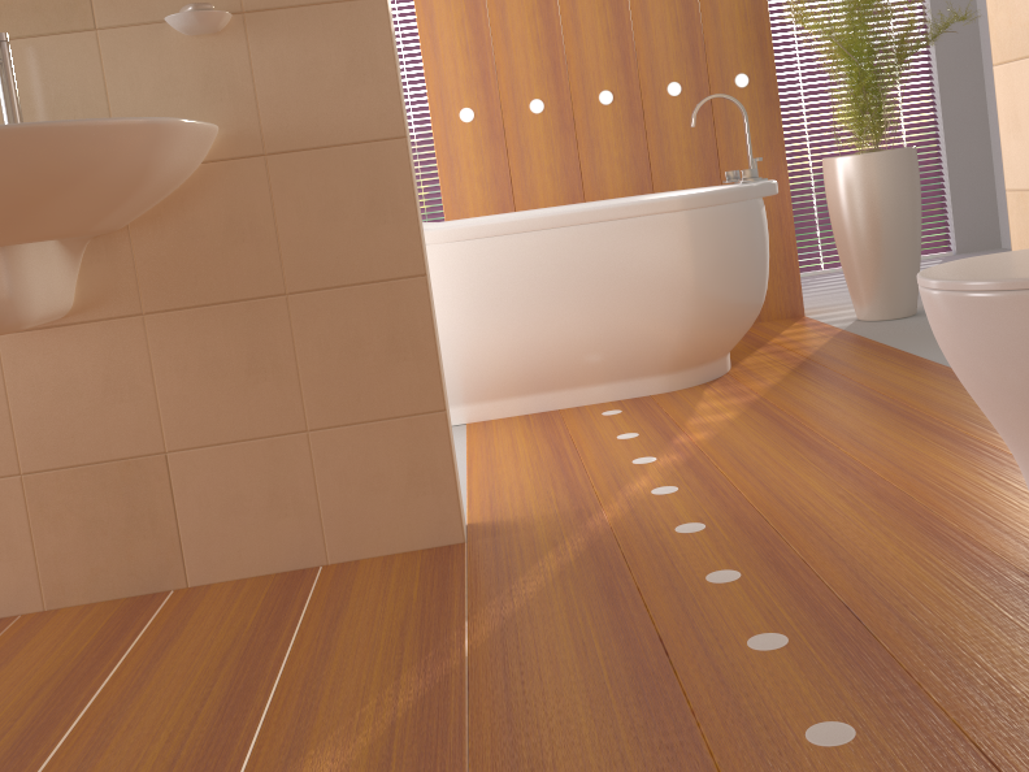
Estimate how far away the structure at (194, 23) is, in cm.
210.6
